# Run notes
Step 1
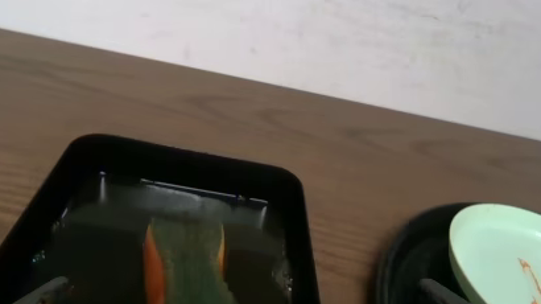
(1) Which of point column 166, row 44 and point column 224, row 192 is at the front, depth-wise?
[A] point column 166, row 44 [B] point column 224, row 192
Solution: [B] point column 224, row 192
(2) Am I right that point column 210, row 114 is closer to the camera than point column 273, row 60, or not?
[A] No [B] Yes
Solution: [B] Yes
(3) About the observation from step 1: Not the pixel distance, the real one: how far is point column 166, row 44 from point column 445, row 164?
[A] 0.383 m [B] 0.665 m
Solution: [A] 0.383 m
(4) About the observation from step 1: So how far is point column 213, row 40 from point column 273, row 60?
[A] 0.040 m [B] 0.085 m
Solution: [B] 0.085 m
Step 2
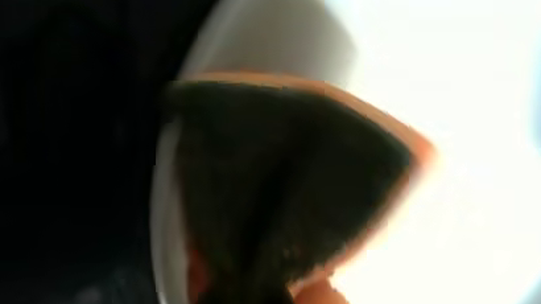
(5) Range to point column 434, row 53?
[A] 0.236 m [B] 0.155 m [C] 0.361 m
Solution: [B] 0.155 m
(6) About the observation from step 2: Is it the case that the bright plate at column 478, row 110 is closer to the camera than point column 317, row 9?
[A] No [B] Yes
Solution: [A] No
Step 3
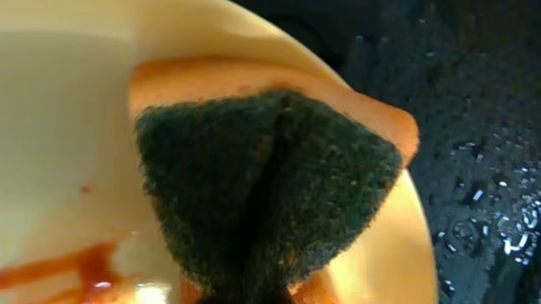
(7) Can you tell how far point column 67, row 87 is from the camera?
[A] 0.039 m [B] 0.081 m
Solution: [B] 0.081 m
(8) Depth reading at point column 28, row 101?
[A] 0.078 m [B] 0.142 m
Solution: [A] 0.078 m
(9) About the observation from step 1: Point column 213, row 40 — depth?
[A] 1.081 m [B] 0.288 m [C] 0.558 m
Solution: [C] 0.558 m
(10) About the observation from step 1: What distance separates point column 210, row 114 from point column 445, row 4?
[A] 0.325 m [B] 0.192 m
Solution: [A] 0.325 m
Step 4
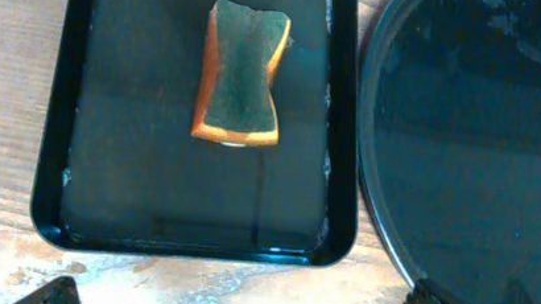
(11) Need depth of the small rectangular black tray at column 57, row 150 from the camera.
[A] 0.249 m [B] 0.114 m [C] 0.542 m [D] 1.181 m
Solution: [A] 0.249 m
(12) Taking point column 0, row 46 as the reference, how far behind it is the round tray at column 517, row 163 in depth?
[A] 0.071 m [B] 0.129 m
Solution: [A] 0.071 m
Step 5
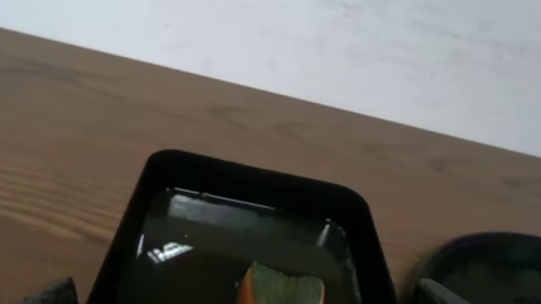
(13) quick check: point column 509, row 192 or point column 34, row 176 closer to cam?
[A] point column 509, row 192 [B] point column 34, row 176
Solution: [B] point column 34, row 176
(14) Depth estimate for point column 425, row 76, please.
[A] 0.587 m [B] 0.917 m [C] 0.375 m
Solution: [A] 0.587 m
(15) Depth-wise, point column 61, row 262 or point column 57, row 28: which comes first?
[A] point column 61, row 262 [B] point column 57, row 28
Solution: [A] point column 61, row 262
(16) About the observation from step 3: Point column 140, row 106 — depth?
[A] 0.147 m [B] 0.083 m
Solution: [B] 0.083 m
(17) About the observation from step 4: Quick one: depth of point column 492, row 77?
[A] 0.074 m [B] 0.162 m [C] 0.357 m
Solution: [C] 0.357 m
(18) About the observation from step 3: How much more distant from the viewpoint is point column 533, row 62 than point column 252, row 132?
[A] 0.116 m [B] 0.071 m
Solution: [B] 0.071 m
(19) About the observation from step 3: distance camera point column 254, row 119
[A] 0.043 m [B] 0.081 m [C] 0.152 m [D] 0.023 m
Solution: [B] 0.081 m
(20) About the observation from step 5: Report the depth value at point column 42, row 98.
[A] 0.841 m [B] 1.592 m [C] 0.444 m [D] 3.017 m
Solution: [C] 0.444 m
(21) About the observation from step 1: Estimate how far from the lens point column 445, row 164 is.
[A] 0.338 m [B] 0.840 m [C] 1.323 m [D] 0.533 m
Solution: [D] 0.533 m
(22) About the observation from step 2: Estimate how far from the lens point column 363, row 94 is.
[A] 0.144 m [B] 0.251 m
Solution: [A] 0.144 m
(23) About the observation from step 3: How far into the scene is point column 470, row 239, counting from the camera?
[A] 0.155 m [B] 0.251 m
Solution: [A] 0.155 m
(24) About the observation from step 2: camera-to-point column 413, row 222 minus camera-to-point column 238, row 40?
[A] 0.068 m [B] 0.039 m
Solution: [B] 0.039 m
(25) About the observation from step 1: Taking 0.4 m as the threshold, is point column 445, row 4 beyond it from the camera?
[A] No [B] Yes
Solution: [B] Yes
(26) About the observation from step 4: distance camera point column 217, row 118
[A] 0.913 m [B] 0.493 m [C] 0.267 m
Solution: [C] 0.267 m
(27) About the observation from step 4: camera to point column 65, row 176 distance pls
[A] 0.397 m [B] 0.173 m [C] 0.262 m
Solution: [C] 0.262 m
